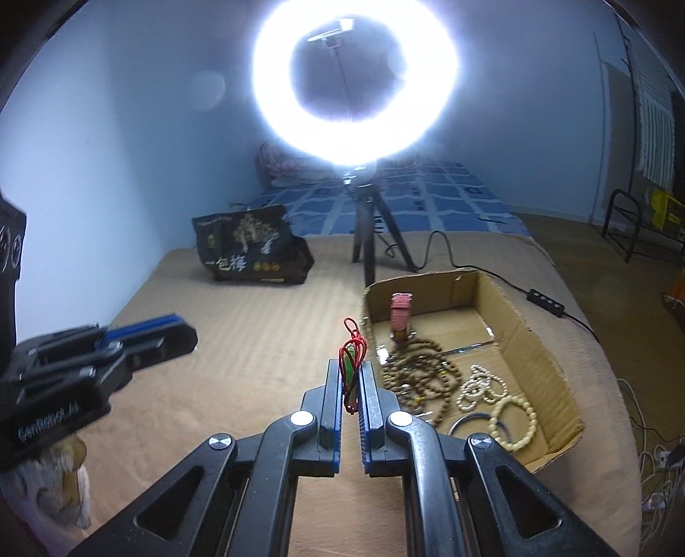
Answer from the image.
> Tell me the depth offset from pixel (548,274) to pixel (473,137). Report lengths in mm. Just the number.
825
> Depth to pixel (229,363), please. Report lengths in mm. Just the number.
338
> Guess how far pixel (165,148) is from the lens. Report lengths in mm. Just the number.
577
